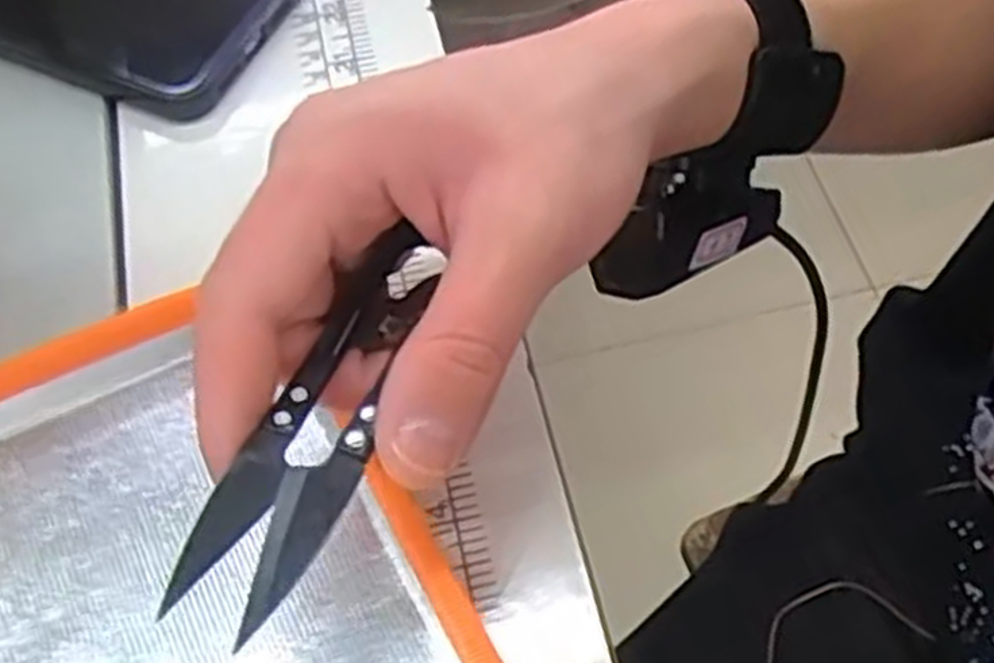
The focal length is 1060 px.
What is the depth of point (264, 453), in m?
0.224
